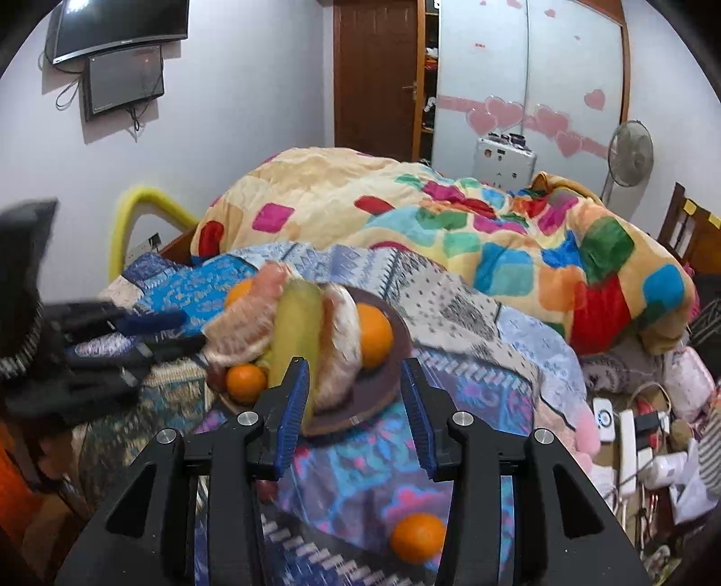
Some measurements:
> At what distance from the camera does the yellow bar at (121,223) appear (mm)? Answer in JSON.
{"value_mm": 870}
> How far would I have to move to get from the spot at (434,473) to the yellow bar at (121,223) in a straight line (mm)? Answer in JSON.
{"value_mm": 1359}
> Not the pixel distance, the real one: how far is the spot at (115,351) from the spot at (175,288) (mm)? Answer in JSON.
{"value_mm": 135}
> What margin of depth does the spot at (184,258) have over the spot at (115,351) (mm)? Answer in JSON.
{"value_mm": 437}
> In three-dimensional space, how far apart are the spot at (303,363) and the spot at (334,157) (mm)? Answer in JSON.
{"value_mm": 876}
> Let me know the depth of the spot at (303,363). In mm, please. Answer in JSON.
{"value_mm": 110}
> How far is the spot at (175,288) from where the picture was taken (mm)? Answer in JSON.
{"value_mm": 353}
